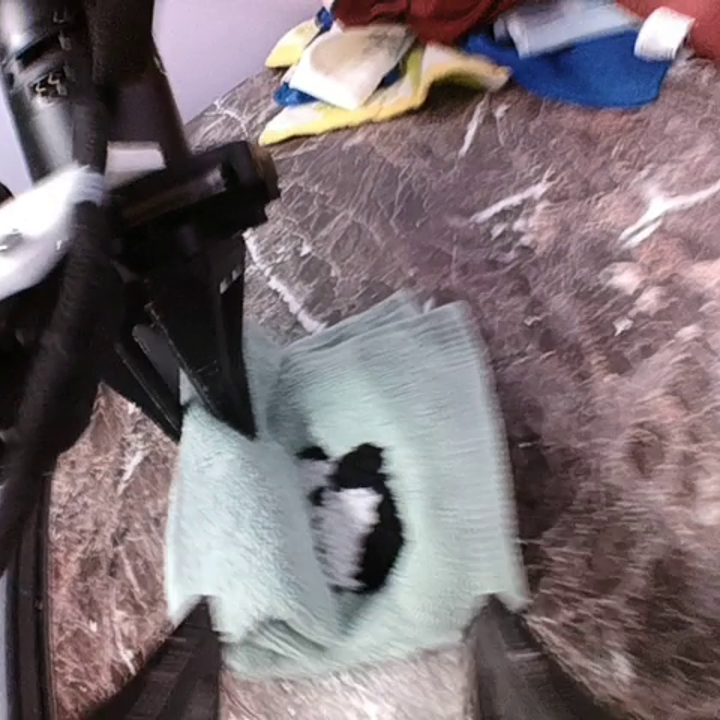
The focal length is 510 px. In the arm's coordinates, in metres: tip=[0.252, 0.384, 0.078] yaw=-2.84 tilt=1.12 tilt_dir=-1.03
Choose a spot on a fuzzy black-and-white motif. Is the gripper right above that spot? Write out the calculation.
Fuzzy black-and-white motif: pixel (357, 531)
Where the gripper would land: (429, 638)
Offset right in the picture ~ -0.020 m
Offset up in the picture ~ 0.034 m
Picture right, in the arm's axes = (cos(yaw), sin(yaw)) = (cos(-2.84), sin(-2.84)) = (-0.955, -0.297)
Picture up, in the arm's axes = (-sin(yaw), cos(yaw)) = (0.297, -0.955)
Move = offset right * picture right + offset up * picture up = -0.020 * (-0.955, -0.297) + 0.034 * (0.297, -0.955) = (0.029, -0.027) m
Goal = tip + move = (0.252, 0.384) + (0.029, -0.027) = (0.281, 0.357) m
Distance to move = sqrt(0.029**2 + (-0.027)**2) = 0.040 m
Lined up (within 0.02 m)? 0.040 >= 0.02, so no
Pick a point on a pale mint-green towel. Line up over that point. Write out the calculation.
Pale mint-green towel: pixel (395, 378)
Where the gripper would land: (429, 638)
Offset right in the picture ~ -0.006 m
Offset up in the picture ~ 0.090 m
Picture right, in the arm's axes = (cos(yaw), sin(yaw)) = (cos(-2.84), sin(-2.84)) = (-0.955, -0.297)
Picture up, in the arm's axes = (-sin(yaw), cos(yaw)) = (0.297, -0.955)
Move = offset right * picture right + offset up * picture up = -0.006 * (-0.955, -0.297) + 0.090 * (0.297, -0.955) = (0.032, -0.084) m
Goal = tip + move = (0.252, 0.384) + (0.032, -0.084) = (0.284, 0.300) m
Distance to move = sqrt(0.032**2 + (-0.084)**2) = 0.090 m
Already lined up (within 0.02 m)? 0.090 >= 0.02, so no
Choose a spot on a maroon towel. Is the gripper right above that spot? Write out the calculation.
Maroon towel: pixel (438, 21)
Where the gripper would land: (429, 638)
Offset right in the picture ~ 0.056 m
Offset up in the picture ~ 0.325 m
Picture right, in the arm's axes = (cos(yaw), sin(yaw)) = (cos(-2.84), sin(-2.84)) = (-0.955, -0.297)
Picture up, in the arm's axes = (-sin(yaw), cos(yaw)) = (0.297, -0.955)
Move = offset right * picture right + offset up * picture up = 0.056 * (-0.955, -0.297) + 0.325 * (0.297, -0.955) = (0.043, -0.327) m
Goal = tip + move = (0.252, 0.384) + (0.043, -0.327) = (0.295, 0.057) m
Distance to move = sqrt(0.043**2 + (-0.327)**2) = 0.330 m
Lined up (within 0.02 m)? 0.330 >= 0.02, so no
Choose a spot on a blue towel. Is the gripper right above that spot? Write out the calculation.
Blue towel: pixel (594, 74)
Where the gripper would land: (429, 638)
Offset right in the picture ~ 0.127 m
Offset up in the picture ~ 0.250 m
Picture right, in the arm's axes = (cos(yaw), sin(yaw)) = (cos(-2.84), sin(-2.84)) = (-0.955, -0.297)
Picture up, in the arm's axes = (-sin(yaw), cos(yaw)) = (0.297, -0.955)
Move = offset right * picture right + offset up * picture up = 0.127 * (-0.955, -0.297) + 0.250 * (0.297, -0.955) = (-0.047, -0.276) m
Goal = tip + move = (0.252, 0.384) + (-0.047, -0.276) = (0.205, 0.108) m
Distance to move = sqrt((-0.047)**2 + (-0.276)**2) = 0.280 m
Lined up (within 0.02 m)? 0.280 >= 0.02, so no
